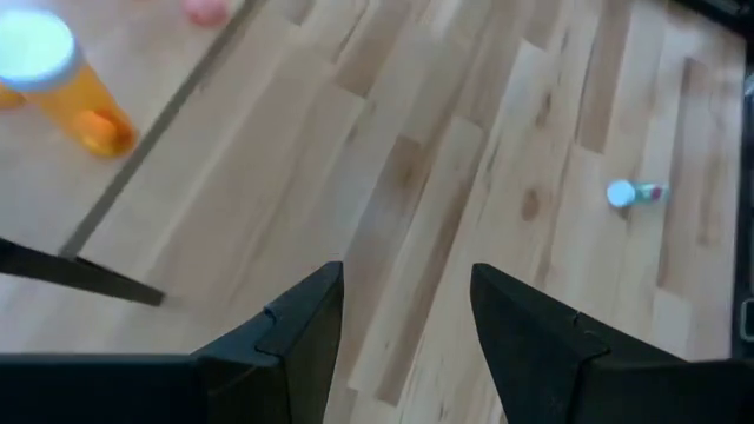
Break down the path from the hand to the orange bottle seen at (x=45, y=70) into its three gripper-frame parts.
Answer:
To get to the orange bottle seen at (x=45, y=70): 4.5 inches left, 2.3 inches up and 1.1 inches forward.
